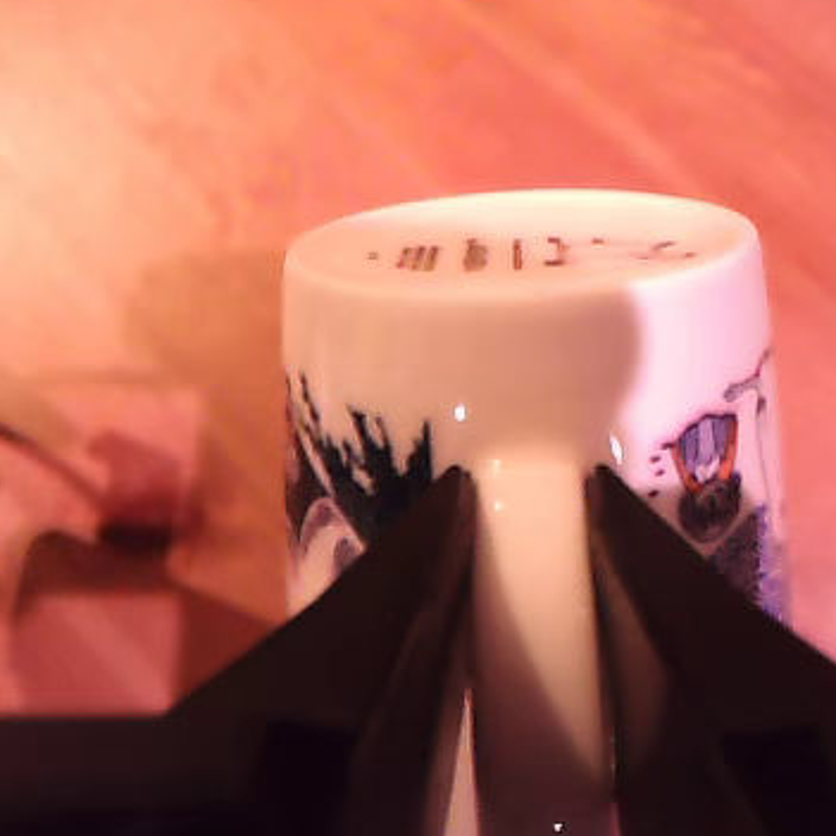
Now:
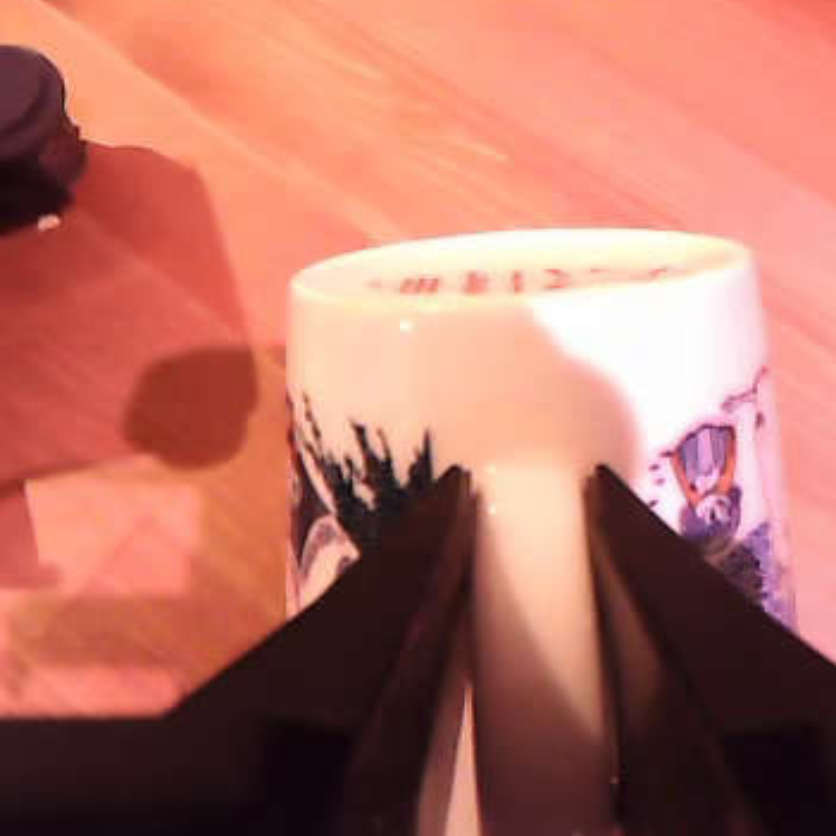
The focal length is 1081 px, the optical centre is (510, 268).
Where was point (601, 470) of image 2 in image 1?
moved
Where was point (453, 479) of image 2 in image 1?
moved
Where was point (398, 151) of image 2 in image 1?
[667, 67]
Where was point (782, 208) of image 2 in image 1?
out of view
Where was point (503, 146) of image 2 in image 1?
[777, 75]
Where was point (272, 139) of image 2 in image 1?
[537, 38]
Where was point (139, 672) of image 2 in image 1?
hidden
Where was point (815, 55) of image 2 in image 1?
out of view
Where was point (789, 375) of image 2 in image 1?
out of view
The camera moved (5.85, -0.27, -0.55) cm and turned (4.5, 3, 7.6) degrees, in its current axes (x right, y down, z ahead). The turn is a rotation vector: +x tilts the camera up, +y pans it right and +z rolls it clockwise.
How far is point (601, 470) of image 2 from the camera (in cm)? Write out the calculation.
In image 1: it moved, so can't triangulate
Depth ≈ 12.8 cm
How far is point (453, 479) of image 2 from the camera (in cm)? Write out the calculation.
In image 1: it moved, so can't triangulate
Depth ≈ 12.5 cm
